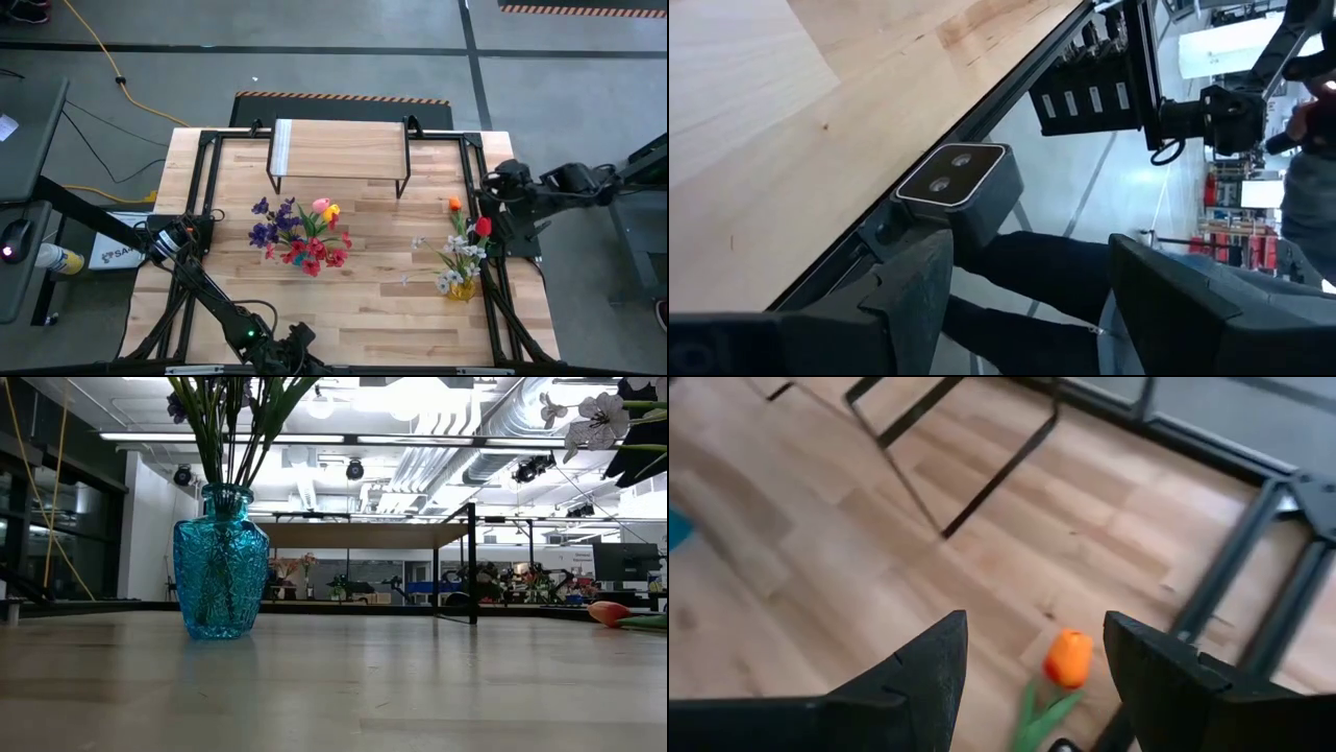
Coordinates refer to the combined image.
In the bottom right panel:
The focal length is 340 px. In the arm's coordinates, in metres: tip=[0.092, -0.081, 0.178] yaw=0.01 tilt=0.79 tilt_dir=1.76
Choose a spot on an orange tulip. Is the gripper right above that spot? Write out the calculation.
Orange tulip: at (1068, 657)
Where the gripper would land: (1061, 676)
Gap right in the picture ≈ 0.005 m
Gap up in the picture ≈ 0.014 m
Picture right, in the arm's axes = (cos(yaw), sin(yaw)) = (cos(0.01), sin(0.01)) = (1.000, 0.010)
Picture up, in the arm's axes = (-sin(yaw), cos(yaw)) = (-0.010, 1.000)
Move = gap right × picture right + gap up × picture up = 0.005 × (1.000, 0.010) + 0.014 × (-0.010, 1.000) = (0.005, 0.014) m
Target = tip + move = (0.092, -0.081) + (0.005, 0.014) = (0.097, -0.067) m
Distance to move = √(0.005² + 0.014²) = 0.015 m
Lined up (within 0.02 m)? 0.015 < 0.02, so yes
